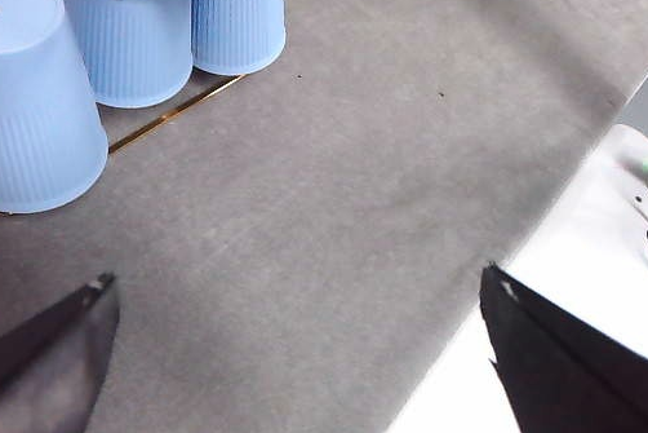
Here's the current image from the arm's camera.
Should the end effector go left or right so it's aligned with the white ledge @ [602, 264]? Right
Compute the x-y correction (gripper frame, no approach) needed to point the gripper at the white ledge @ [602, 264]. Right: 23.1 centimetres, then down: 17.3 centimetres
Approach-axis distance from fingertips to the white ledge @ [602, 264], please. 28.9 centimetres
